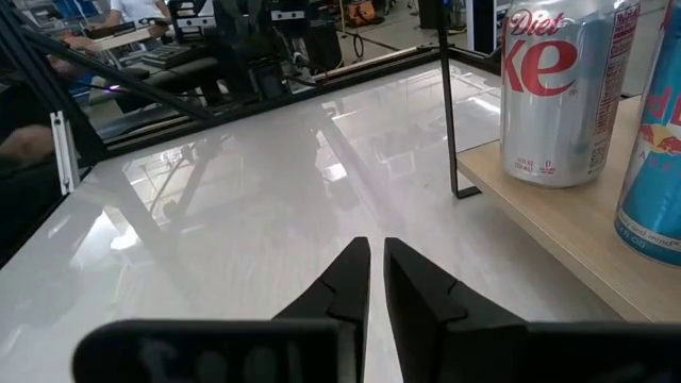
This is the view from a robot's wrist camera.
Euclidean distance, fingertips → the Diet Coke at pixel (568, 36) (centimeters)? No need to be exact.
around 16 centimetres
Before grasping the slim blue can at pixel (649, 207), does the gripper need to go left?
no
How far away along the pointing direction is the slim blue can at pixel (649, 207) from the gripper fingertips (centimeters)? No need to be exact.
around 6 centimetres
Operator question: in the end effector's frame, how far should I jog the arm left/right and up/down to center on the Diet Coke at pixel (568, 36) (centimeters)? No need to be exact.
right 11 centimetres; up 7 centimetres
